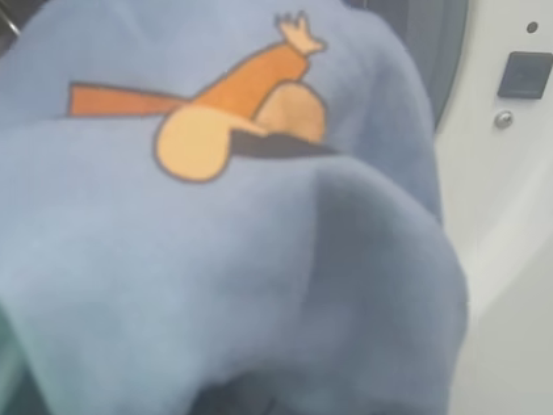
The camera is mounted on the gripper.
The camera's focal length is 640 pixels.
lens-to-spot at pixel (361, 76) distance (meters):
0.088
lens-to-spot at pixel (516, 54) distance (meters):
0.320
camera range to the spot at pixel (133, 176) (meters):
0.064
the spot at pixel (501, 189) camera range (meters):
0.352
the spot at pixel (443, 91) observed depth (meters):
0.318
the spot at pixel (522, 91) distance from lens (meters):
0.329
